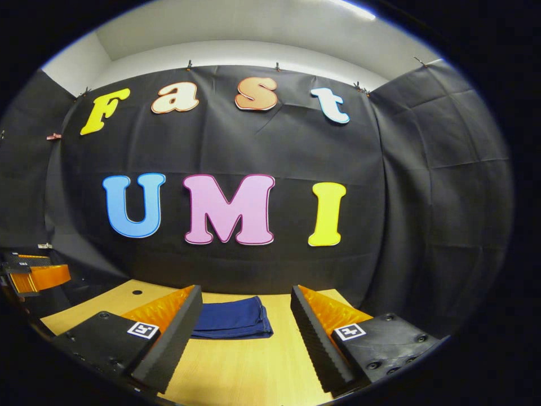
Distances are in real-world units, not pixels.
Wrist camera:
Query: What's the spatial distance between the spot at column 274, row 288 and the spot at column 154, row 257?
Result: 573 mm
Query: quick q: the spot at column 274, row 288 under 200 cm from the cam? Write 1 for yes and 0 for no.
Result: 1
